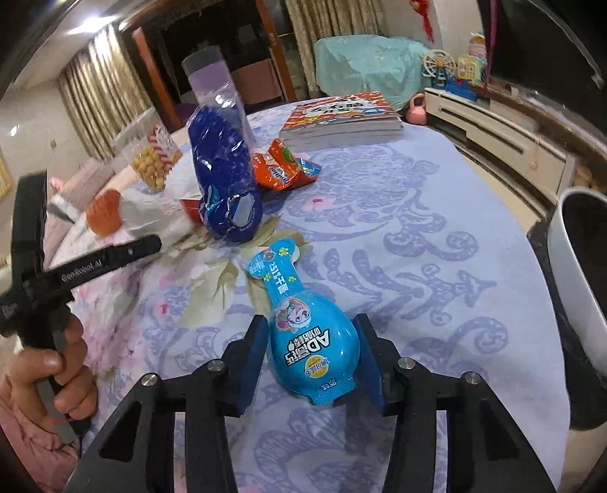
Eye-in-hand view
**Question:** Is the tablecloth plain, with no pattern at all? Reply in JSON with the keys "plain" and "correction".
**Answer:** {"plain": false, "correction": "The tablecloth has a swirling floral pattern."}

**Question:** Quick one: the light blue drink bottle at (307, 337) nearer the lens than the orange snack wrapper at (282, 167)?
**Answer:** yes

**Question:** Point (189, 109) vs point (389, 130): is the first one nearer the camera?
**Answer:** no

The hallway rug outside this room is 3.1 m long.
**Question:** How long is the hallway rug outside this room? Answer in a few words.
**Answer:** 3.1 m long

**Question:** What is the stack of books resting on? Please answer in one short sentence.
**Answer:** The stack of books is resting on the table covered with a patterned cloth.

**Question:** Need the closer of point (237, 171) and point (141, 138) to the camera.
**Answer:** point (237, 171)

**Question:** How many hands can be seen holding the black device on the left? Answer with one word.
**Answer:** One

